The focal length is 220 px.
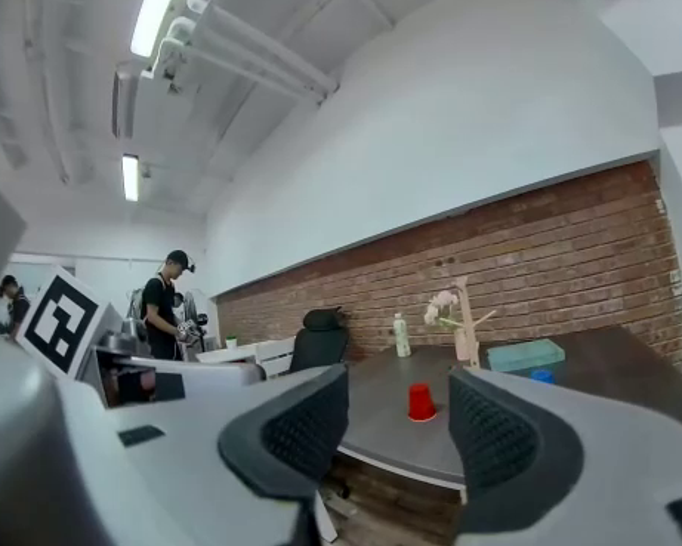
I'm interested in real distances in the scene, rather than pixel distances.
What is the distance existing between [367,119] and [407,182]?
619mm

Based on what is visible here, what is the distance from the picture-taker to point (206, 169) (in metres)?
3.05

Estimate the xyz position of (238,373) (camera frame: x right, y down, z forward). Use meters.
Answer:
(-0.076, 0.073, 0.156)

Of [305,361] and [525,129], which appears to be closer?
[525,129]

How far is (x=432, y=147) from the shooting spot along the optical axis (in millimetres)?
966

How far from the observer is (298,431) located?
0.07m

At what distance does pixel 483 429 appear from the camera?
6.4 cm

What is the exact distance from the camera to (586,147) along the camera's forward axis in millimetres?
448

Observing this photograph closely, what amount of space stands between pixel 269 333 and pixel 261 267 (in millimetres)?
775

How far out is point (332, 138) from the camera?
5.108 ft

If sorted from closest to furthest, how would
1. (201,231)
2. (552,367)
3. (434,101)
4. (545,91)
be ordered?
(552,367), (545,91), (434,101), (201,231)

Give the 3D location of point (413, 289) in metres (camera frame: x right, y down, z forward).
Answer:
(0.408, 0.096, 1.215)

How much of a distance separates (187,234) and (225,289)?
2.03 metres

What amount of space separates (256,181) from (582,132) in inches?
116.24

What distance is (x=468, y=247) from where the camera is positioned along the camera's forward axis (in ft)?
3.20

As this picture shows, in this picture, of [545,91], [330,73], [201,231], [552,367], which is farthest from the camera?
[201,231]

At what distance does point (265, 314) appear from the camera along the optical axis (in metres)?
2.65

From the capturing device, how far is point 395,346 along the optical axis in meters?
1.26

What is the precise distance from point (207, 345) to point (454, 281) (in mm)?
4772

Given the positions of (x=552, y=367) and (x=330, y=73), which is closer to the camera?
(x=552, y=367)

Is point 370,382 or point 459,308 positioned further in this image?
point 459,308

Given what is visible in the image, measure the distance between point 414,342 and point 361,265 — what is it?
61.4cm

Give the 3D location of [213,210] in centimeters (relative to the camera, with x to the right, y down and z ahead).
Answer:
(-257.0, -118.1, 423.6)
